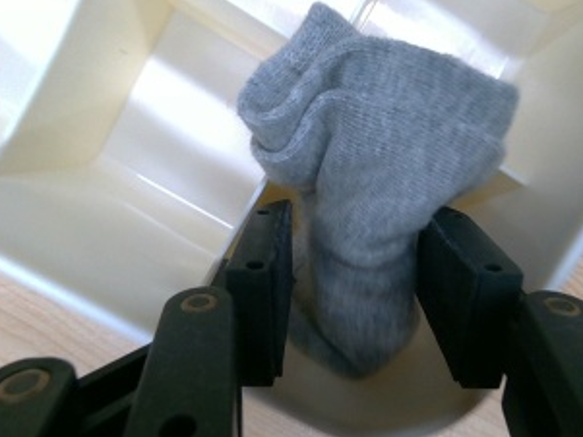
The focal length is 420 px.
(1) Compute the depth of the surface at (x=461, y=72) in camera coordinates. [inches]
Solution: 2.9 in
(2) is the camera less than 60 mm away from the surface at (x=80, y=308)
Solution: no
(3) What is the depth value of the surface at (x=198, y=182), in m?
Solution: 0.152 m
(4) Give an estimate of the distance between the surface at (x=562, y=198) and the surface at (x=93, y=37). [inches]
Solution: 4.7 in
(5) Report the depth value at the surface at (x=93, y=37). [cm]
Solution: 11.3 cm
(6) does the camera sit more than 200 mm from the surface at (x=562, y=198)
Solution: no
